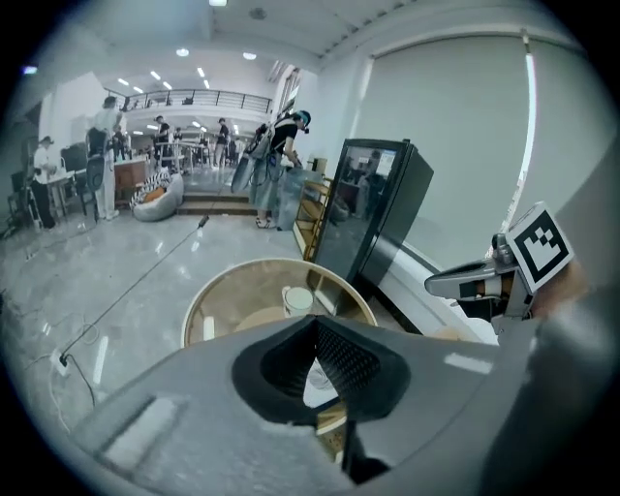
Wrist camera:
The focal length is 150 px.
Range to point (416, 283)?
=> 85.2 cm.
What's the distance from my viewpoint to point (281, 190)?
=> 162.5 cm.
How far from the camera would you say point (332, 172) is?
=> 168.8 cm.
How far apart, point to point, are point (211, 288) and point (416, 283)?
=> 113.5 cm.
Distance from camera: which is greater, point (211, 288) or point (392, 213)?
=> Point (392, 213).
